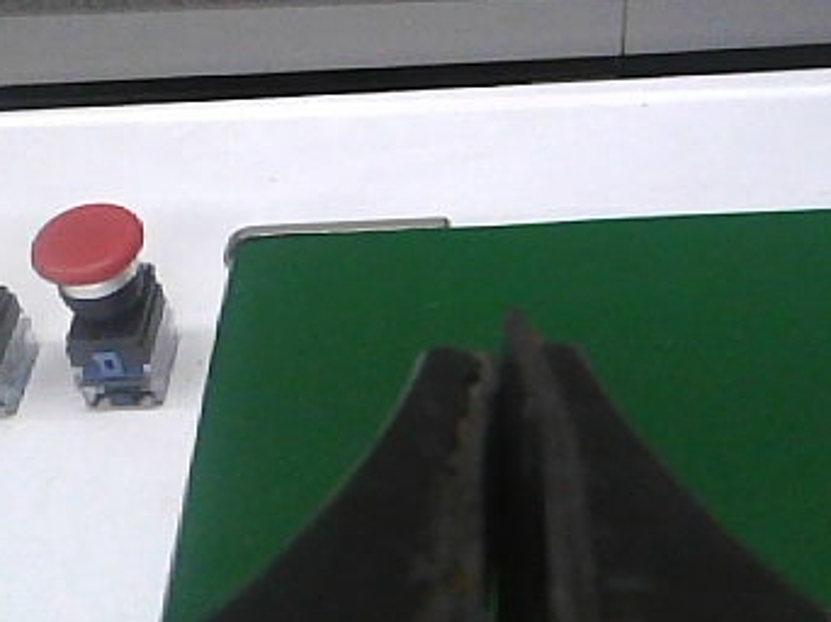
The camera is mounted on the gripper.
**Question:** How wide do my fingers need to spread to hold the red button? Roughly is fine.
**Answer:** ~4cm

**Question:** Let me know the depth of the red button. Roughly is fine.
**Answer:** ~42cm

